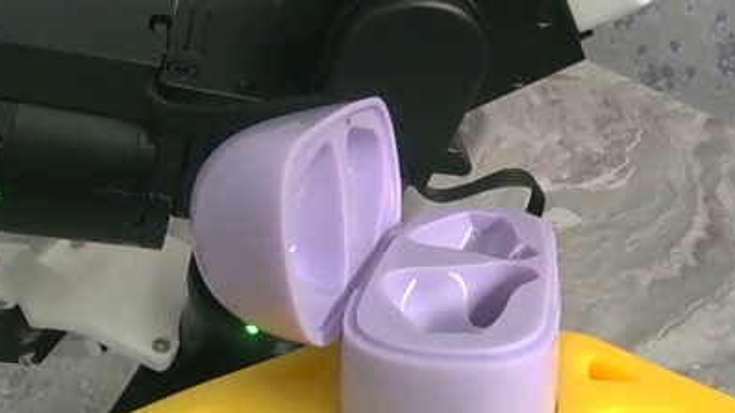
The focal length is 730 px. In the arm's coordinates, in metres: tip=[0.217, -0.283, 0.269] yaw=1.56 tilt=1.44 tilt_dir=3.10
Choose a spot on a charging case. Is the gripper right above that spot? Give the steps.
Charging case: at (448, 373)
Spot straight below the gripper: (452, 378)
Offset right in the image ≈ -0.007 m
Offset up in the image ≈ -0.020 m
Image right, in the arm's axes = (cos(yaw), sin(yaw)) = (cos(1.56), sin(1.56)) = (0.011, 1.000)
Image up, in the arm's axes = (-sin(yaw), cos(yaw)) = (-1.000, 0.011)
Move = offset right × image right + offset up × image up = -0.007 × (0.011, 1.000) + (-0.020) × (-1.000, 0.011) = (0.020, -0.007) m
New position = tip + move = (0.217, -0.283) + (0.020, -0.007) = (0.237, -0.290) m
Length of the move = √(0.020² + (-0.007)²) = 0.021 m
Lined up (within 0.02 m)? 0.021 ≥ 0.02, so no
